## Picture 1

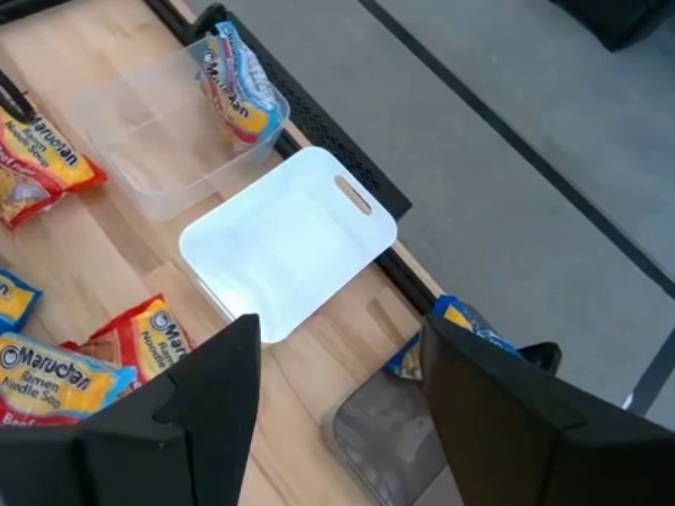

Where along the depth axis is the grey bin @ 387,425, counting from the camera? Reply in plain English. The picture puts the grey bin @ 387,425 at a depth of 48.5 centimetres.
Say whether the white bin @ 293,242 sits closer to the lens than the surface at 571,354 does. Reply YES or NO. YES
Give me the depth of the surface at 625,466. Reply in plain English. Measured from the camera, the surface at 625,466 is 4.9 centimetres away.
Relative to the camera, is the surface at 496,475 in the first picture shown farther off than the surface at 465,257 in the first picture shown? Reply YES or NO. NO
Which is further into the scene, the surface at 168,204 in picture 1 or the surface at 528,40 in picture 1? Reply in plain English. Seen from the camera, of the surface at 168,204 in picture 1 and the surface at 528,40 in picture 1 the further one is the surface at 528,40 in picture 1.
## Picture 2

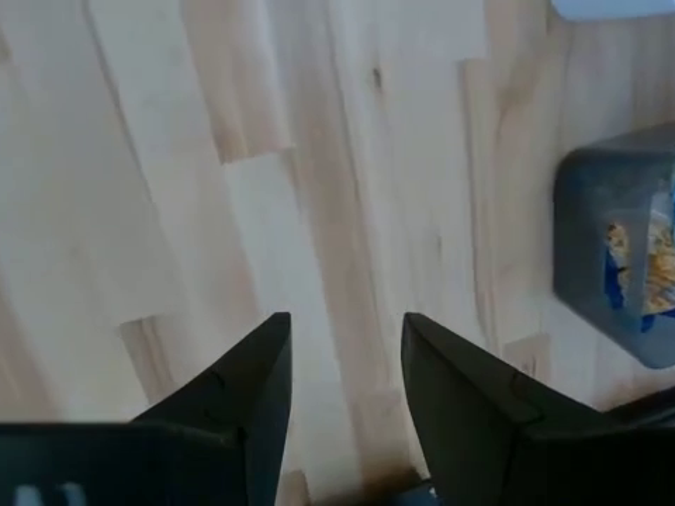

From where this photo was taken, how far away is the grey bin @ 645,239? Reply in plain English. Seen from the camera, the grey bin @ 645,239 lies at a depth of 28.5 centimetres.
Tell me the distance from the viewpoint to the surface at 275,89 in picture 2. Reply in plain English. The camera sees the surface at 275,89 in picture 2 at a depth of 25.4 centimetres.
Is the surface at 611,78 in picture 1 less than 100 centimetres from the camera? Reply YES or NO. NO
